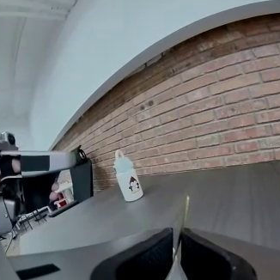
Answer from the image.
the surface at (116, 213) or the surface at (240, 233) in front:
The surface at (240, 233)
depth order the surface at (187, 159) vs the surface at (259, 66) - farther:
The surface at (187, 159)
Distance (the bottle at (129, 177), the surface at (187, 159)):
13.3 inches
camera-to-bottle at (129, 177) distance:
20.5 inches
